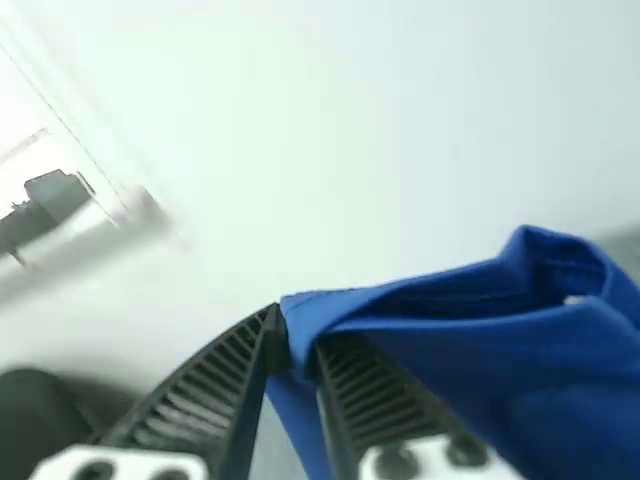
### Check whether the distance from the camera to the point at [566, 215] exceeds 1.1 meters.
A. Yes B. No
B. No

### How far away does the point at [60, 267] sit from the point where this was shot?
A. 0.383 meters B. 0.709 meters C. 0.207 meters
B. 0.709 meters

### distance from camera to the point at [427, 185]?
A. 0.281 meters B. 0.142 meters C. 1.103 meters D. 0.557 meters
D. 0.557 meters

### Is the point at [17, 430] less than 1.6 meters out from the lens?
A. No B. Yes
B. Yes

### Which of the point at [53, 354] and the point at [377, 143] is the camera farther from?
A. the point at [377, 143] B. the point at [53, 354]
B. the point at [53, 354]

### If I'm looking through this camera, how far away is the point at [357, 48]?
A. 0.492 meters B. 0.879 meters
A. 0.492 meters

### Please determine how far apart the point at [53, 354] and the point at [60, 267] are.
A. 0.395 meters B. 0.724 meters C. 0.215 meters
C. 0.215 meters

### Please estimate how far the point at [377, 143] lies from the point at [357, 48].
A. 0.107 meters B. 0.075 meters
A. 0.107 meters

